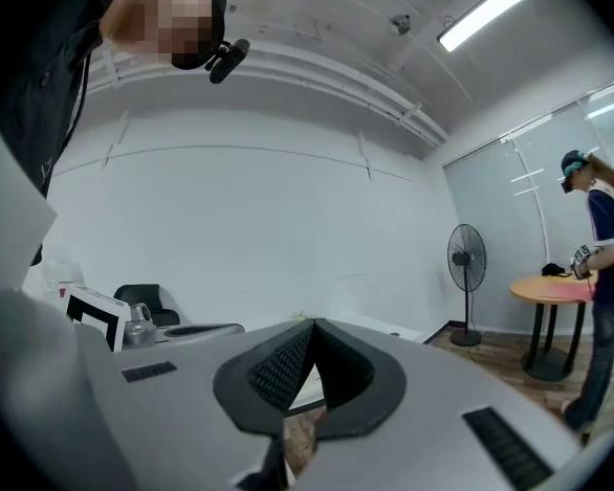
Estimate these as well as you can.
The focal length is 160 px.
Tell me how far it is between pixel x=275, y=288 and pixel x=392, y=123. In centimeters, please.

303.6 centimeters

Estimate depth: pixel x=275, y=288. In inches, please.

41.7 inches

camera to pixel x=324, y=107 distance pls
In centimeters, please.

153.5 centimeters

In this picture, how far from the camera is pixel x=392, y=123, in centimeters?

202.8 centimeters

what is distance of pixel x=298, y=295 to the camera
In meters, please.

1.104 meters

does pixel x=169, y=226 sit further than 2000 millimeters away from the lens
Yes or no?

no

